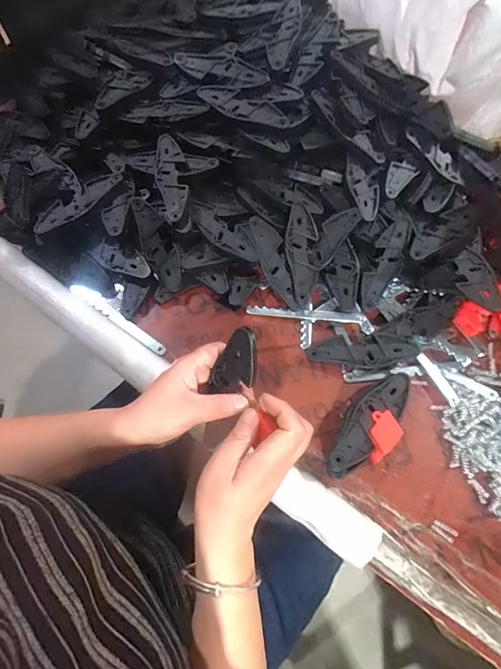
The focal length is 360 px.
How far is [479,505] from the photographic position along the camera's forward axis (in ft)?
1.30

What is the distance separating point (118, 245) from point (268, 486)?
34.1 centimetres

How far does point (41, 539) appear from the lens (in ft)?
0.81

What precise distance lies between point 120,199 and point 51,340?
1204 millimetres

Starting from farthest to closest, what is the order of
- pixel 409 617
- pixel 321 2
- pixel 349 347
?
pixel 409 617
pixel 321 2
pixel 349 347

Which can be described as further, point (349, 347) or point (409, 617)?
point (409, 617)

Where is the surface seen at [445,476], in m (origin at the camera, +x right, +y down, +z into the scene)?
(0.211, 0.153, 0.409)

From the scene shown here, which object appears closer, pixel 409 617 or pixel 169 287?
pixel 169 287

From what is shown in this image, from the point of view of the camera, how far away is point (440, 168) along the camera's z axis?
47.2 centimetres

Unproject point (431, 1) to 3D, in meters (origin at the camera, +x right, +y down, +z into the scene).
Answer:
(0.235, -0.432, 0.457)

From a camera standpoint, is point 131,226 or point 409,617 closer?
point 131,226

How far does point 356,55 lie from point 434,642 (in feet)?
3.99

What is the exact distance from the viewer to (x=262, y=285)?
48.1cm

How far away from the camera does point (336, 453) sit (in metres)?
0.38

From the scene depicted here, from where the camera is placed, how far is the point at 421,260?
447 mm

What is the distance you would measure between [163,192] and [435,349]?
0.39 m

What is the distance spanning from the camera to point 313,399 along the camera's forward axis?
434 millimetres

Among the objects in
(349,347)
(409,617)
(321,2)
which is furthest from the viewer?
(409,617)

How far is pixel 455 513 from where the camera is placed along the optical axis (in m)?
0.40

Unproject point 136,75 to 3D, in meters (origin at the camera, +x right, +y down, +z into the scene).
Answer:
(-0.157, -0.355, 0.478)

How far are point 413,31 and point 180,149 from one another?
1.144 ft

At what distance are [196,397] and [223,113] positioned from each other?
0.36m

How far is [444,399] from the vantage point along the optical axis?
1.431ft
